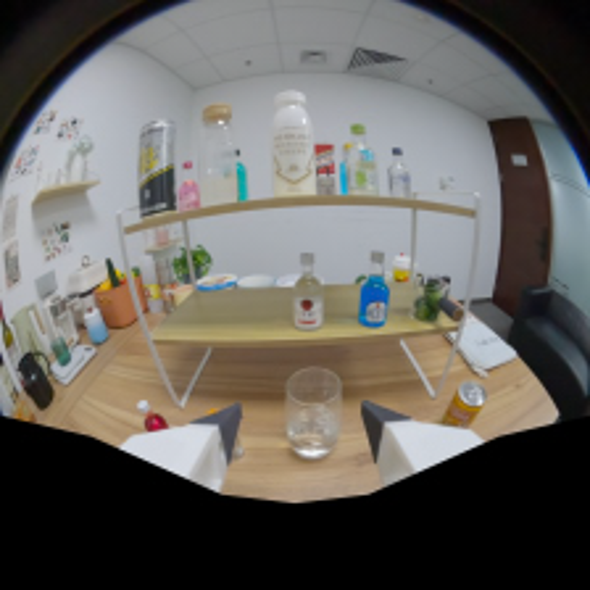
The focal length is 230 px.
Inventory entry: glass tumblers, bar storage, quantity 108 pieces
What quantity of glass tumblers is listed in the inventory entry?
108 pieces
I need to know: is the red label at pixel <306, 296> over 40 cm from the camera? Return a boolean.
false
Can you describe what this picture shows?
A wide-angle view shows an open gripper over a wooden table with a clear glass, a can and a two-level shelf of bottles in a white-walled room.
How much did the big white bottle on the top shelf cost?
Can't tell from the photo.
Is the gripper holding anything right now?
No, its jaws are open and don't appear to be holding anything.
Would you say the blue bottle at pixel <375, 296> sits under 20 cm away from the camera? Return a boolean.
false
